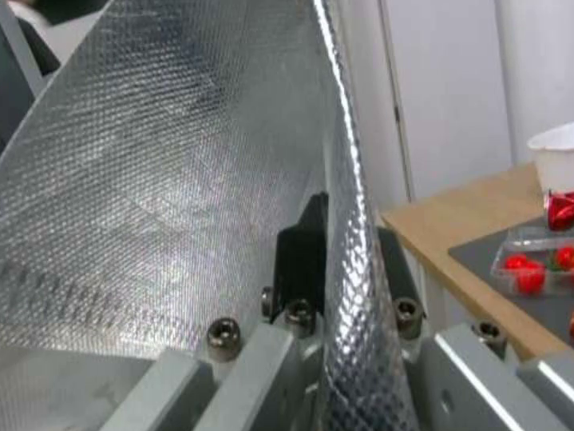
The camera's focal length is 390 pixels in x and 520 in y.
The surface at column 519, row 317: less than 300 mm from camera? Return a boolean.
False
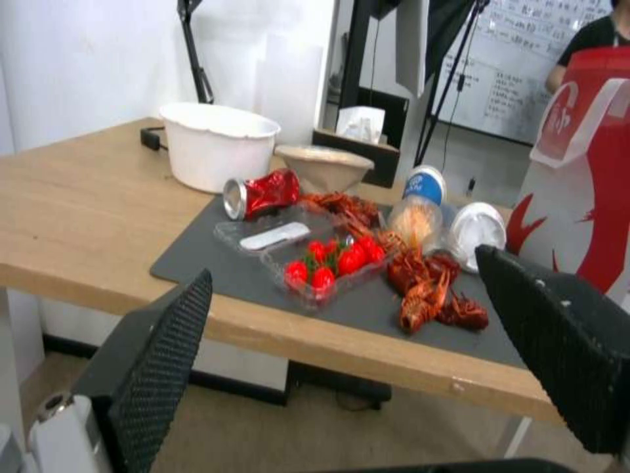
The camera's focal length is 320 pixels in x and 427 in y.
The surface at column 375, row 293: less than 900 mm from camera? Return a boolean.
True
